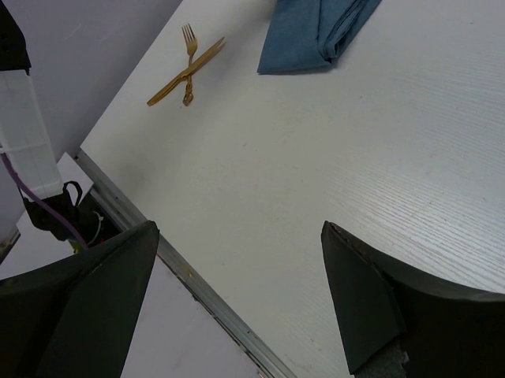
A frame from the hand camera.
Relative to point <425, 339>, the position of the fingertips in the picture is higher.
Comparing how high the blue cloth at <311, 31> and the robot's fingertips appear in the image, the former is higher.
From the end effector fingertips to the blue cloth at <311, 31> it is 43.0 cm.
